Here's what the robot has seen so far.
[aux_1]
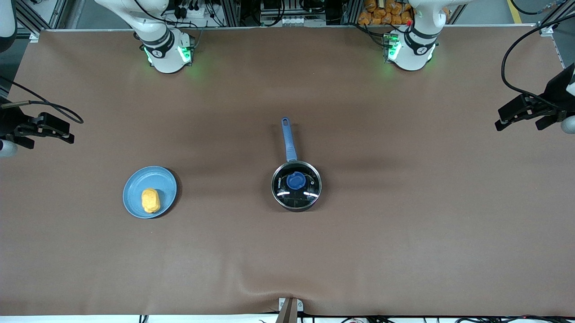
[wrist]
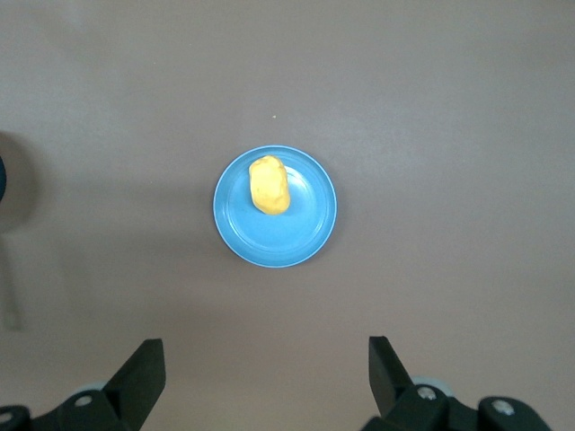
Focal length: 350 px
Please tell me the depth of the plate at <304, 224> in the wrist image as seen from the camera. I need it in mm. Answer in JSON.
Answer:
{"result_mm": 569}
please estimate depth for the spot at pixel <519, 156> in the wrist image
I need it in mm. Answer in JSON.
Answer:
{"result_mm": 551}
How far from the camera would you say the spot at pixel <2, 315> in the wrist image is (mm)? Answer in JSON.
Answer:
{"result_mm": 620}
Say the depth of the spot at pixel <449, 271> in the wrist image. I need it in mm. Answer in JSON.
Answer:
{"result_mm": 581}
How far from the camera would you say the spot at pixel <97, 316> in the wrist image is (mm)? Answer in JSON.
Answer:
{"result_mm": 614}
